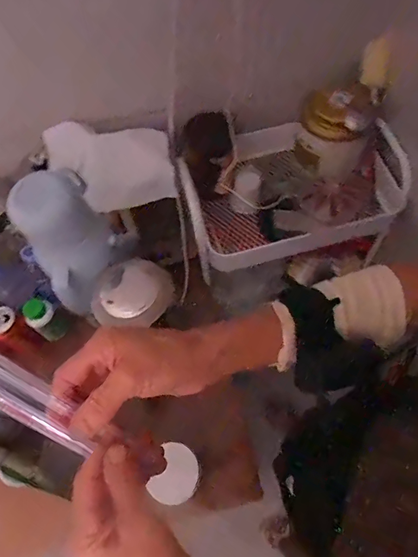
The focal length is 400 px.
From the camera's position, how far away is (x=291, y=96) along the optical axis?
73.9cm

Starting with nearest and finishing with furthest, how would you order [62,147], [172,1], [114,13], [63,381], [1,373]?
[1,373] → [63,381] → [172,1] → [114,13] → [62,147]

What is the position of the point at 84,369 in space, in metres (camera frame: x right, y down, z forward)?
(-0.088, 0.065, 0.282)

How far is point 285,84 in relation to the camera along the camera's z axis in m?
0.70

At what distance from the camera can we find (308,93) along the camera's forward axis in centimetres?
70.0

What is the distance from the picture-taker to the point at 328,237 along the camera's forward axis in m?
0.80

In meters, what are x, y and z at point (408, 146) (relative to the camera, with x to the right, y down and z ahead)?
(0.395, -0.262, 0.786)

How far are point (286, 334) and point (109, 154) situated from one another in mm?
629

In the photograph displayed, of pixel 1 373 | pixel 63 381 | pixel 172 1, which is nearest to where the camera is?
pixel 1 373

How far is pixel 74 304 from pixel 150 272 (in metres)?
0.13

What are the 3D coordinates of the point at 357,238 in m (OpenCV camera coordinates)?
(0.295, -0.079, 0.789)

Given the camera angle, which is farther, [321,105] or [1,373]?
[321,105]

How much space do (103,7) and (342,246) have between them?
618mm

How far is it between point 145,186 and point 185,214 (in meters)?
0.12

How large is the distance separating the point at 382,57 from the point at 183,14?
309 mm

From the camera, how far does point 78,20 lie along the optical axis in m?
0.72

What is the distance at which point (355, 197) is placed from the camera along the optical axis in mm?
771

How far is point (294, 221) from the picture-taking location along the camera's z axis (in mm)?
798

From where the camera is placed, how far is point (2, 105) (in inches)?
34.71

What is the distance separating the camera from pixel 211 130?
29.49 inches

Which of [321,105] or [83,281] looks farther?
[321,105]

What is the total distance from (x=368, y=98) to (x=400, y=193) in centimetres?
22.1
